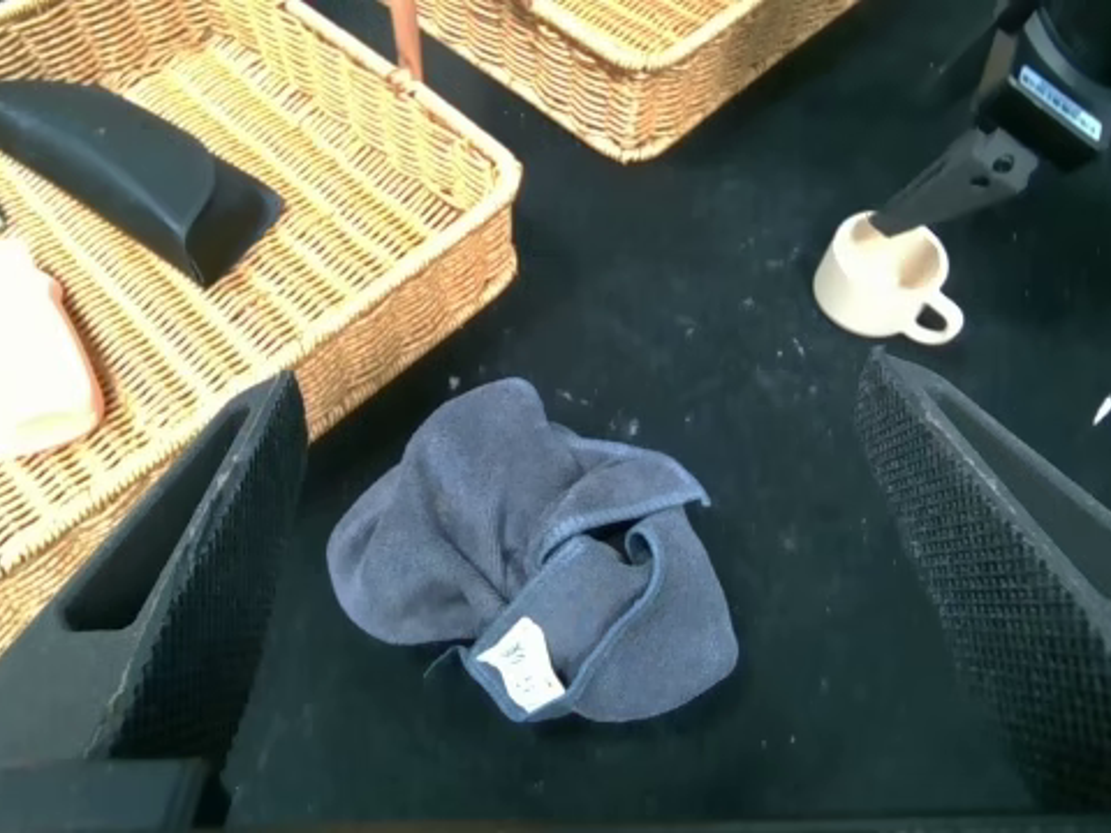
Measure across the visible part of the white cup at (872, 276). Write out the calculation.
True size: about 5.8 cm
Opposite edges: (821, 263), (942, 294)
Size in pixels = sqrt((942 - 821)^2 + (294 - 263)^2) = 125 px
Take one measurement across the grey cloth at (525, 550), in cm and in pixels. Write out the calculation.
True size: about 14.8 cm
Opposite edges: (392, 470), (730, 672)
Size in pixels = sqrt((730 - 392)^2 + (672 - 470)^2) = 394 px
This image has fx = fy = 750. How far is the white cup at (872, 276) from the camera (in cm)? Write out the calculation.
Depth = focal length * true size / size in pixels = 750 * 5.8 / 125 = 34.8 cm
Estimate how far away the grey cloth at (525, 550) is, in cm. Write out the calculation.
Depth = focal length * true size / size in pixels = 750 * 14.8 / 394 = 28.2 cm
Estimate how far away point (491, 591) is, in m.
0.277
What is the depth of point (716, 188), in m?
0.440
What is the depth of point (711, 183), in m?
0.441
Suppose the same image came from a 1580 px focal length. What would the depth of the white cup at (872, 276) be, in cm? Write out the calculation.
Depth = focal length * true size / size in pixels = 1580 * 5.8 / 125 = 73.3 cm
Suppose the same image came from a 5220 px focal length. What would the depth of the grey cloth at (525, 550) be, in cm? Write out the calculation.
Depth = focal length * true size / size in pixels = 5220 * 14.8 / 394 = 196.1 cm
